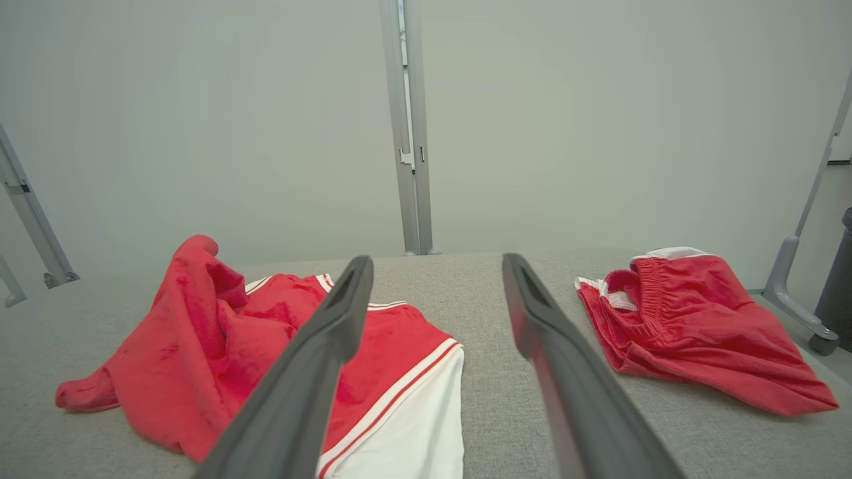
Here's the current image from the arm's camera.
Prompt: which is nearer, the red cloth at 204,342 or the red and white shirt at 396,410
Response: red and white shirt

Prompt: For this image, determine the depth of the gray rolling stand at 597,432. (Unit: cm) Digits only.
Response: 5.8

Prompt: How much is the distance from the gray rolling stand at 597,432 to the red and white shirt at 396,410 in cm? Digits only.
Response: 22.1

